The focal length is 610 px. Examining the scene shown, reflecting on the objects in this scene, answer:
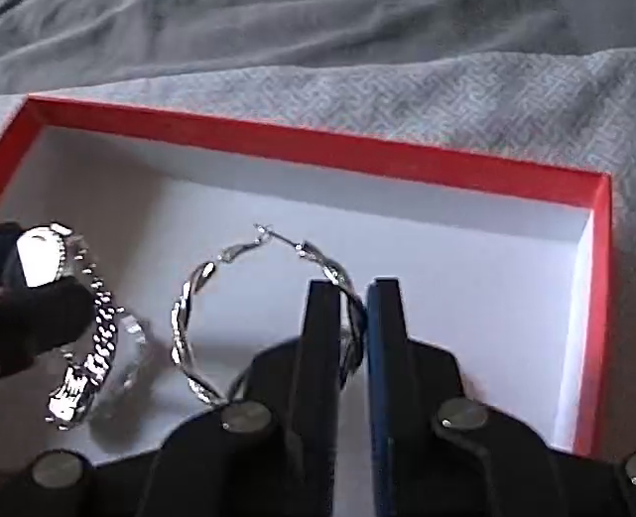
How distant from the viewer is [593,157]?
7.92 inches

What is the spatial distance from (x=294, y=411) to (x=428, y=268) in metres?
0.11

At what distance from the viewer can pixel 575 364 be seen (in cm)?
15.7

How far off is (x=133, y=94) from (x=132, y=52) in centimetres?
3.4

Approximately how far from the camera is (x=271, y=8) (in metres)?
0.28

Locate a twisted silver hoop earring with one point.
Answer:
(204,314)

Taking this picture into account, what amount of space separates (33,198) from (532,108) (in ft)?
0.64

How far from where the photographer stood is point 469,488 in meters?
0.08

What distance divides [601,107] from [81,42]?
0.26m

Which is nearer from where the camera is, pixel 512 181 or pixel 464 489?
pixel 464 489

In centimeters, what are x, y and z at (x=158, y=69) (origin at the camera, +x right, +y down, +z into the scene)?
(-7.5, -8.5, 26.7)

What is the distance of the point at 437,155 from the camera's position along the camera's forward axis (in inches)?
6.66

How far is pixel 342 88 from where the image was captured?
0.23 metres

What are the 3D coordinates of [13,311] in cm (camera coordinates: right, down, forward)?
(-7.2, 1.5, 13.2)

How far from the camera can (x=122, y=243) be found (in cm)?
21.4

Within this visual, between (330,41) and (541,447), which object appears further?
(330,41)

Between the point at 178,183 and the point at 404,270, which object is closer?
the point at 404,270

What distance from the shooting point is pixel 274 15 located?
0.899 ft
